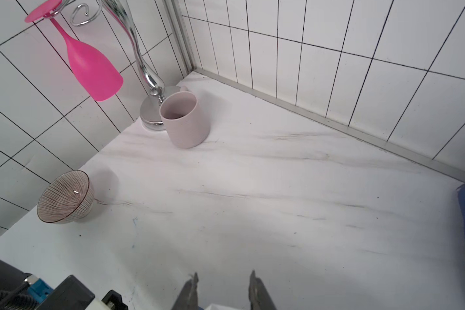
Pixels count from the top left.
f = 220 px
Prompt: Taking the pink mug as reference, does the striped bowl at (65, 204) lie to the right or left of it in the picture?
Response: left

Prompt: From what you can see, is the pink mug too wide to fit between fingers opened to 60mm? True or false?
Response: true

Prompt: Tell me whether the striped bowl at (65, 204) needs to go down or up in the image to reach the pink mug.
Response: up

